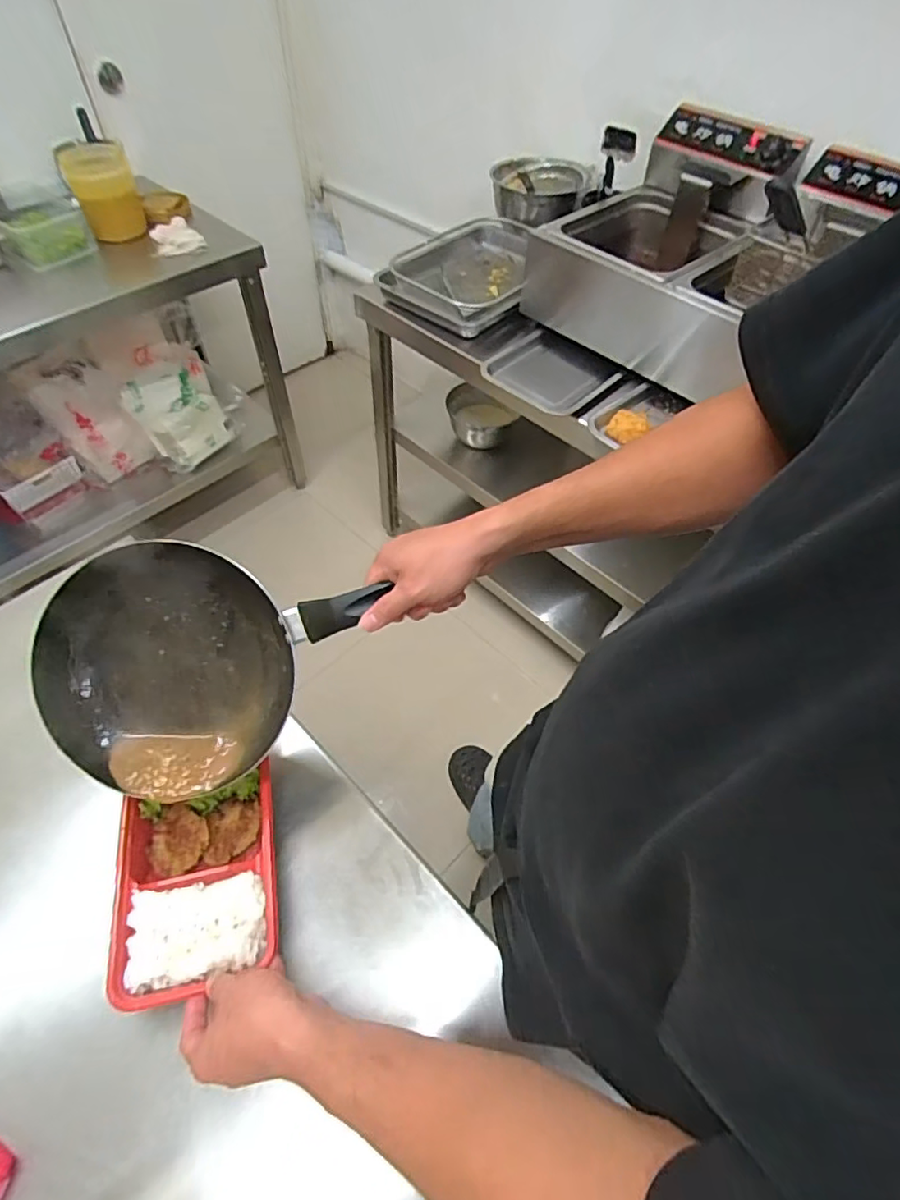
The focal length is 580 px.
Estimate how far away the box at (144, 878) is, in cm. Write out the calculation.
Edge pixels: (268, 761), (115, 1010)
Physical size ≈ 27.1 cm
Apparent size = √((268 − 115)² + (1010 − 761)²) = 292 px
Depth = focal length × physical size ÷ apparent size = 580 × 27.1 ÷ 292 = 53.8 cm
